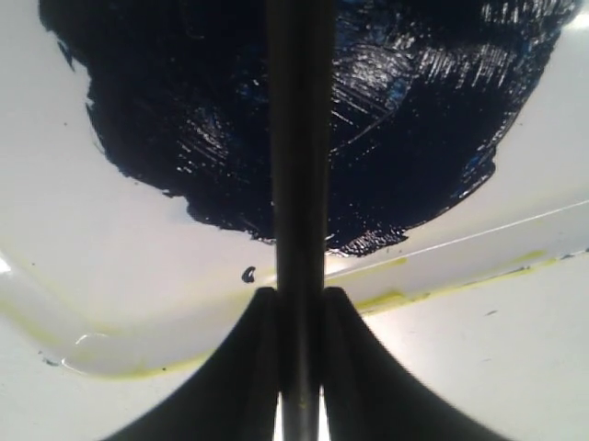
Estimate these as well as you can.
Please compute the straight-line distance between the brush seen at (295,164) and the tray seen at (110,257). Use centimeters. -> 9.7
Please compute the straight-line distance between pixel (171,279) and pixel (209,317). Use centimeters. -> 2.6
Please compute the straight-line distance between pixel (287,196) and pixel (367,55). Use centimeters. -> 4.9
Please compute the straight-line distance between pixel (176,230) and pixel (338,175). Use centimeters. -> 5.7
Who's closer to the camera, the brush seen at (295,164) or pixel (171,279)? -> brush seen at (295,164)
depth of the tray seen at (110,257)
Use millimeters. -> 159
